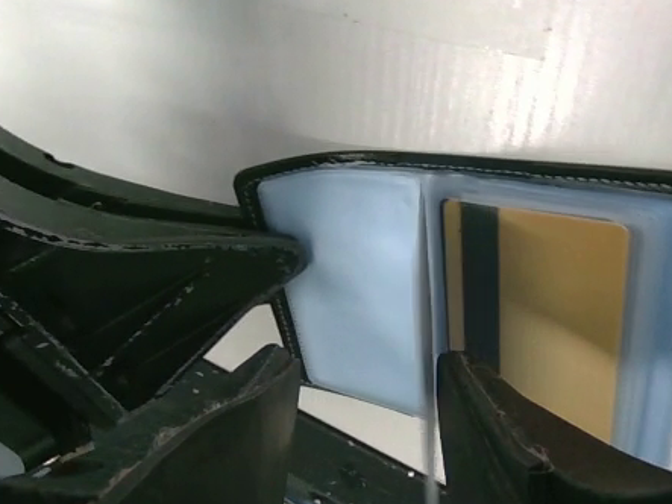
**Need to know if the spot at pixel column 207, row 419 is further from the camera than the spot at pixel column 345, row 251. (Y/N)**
N

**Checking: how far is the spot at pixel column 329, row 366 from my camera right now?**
23.3 centimeters

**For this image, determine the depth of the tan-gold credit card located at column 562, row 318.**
16.4 centimeters

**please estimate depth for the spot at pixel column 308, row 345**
23.4 centimeters

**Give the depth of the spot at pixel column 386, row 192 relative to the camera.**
18.7 centimeters

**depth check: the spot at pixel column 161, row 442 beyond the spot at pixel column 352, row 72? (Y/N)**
N

